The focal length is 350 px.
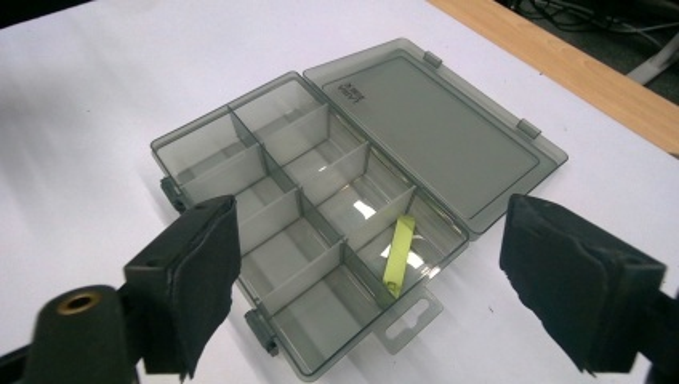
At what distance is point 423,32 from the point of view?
1.281ft

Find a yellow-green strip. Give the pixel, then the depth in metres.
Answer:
(399, 256), 0.240 metres

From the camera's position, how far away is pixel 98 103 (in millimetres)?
329

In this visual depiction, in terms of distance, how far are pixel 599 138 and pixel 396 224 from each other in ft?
0.714

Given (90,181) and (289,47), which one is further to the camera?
(289,47)

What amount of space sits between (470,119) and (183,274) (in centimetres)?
30.3

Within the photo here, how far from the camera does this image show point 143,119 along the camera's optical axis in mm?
320

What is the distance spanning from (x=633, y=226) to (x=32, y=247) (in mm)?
456

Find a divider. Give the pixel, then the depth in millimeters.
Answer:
(377, 280), 207 millimeters

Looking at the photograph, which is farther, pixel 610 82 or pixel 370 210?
pixel 610 82

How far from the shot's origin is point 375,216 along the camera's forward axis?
22.7cm

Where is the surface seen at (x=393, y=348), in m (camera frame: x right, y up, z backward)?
(0.030, -0.086, -0.192)

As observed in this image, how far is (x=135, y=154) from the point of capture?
299mm

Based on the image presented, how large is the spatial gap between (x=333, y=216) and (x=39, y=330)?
22.0 cm

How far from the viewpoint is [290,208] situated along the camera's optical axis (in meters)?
0.247

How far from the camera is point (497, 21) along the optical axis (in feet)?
1.408

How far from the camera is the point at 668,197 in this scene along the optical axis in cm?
28.3

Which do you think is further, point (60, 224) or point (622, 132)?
point (622, 132)

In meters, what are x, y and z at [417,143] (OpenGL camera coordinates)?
(0.068, 0.042, -0.301)
